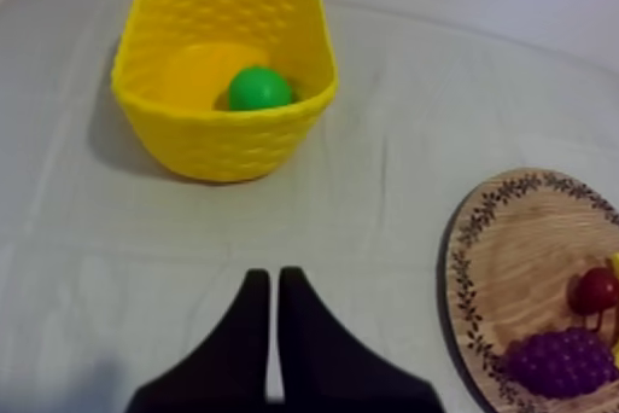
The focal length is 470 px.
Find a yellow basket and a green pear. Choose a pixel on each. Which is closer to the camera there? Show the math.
Yellow basket: pixel (223, 139), depth: about 37.9 cm
Green pear: pixel (261, 88), depth: about 44.1 cm
Depths: 37.9 < 44.1
Closer to the camera: yellow basket
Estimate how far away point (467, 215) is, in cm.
45.1
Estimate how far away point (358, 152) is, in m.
0.500
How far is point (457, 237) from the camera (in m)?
0.438
